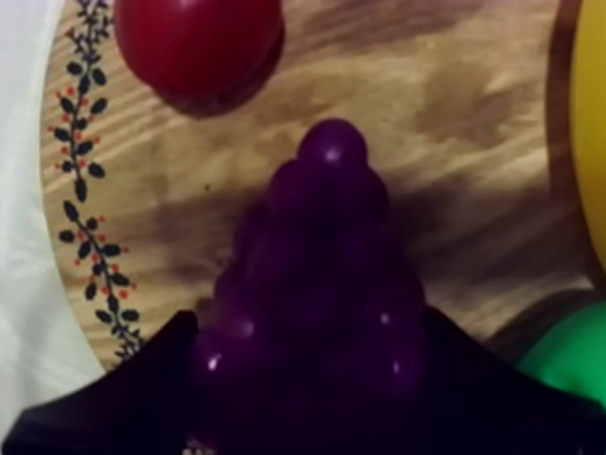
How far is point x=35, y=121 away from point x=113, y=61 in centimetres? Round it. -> ~6 cm.
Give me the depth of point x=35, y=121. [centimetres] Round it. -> ~18 cm.
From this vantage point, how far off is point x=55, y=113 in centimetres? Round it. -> ~16 cm.
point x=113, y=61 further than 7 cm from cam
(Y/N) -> Y.
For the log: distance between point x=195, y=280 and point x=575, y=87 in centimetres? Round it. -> ~14 cm.
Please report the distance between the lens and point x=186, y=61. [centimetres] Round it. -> ~12 cm.
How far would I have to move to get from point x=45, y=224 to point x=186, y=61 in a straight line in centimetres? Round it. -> ~12 cm.
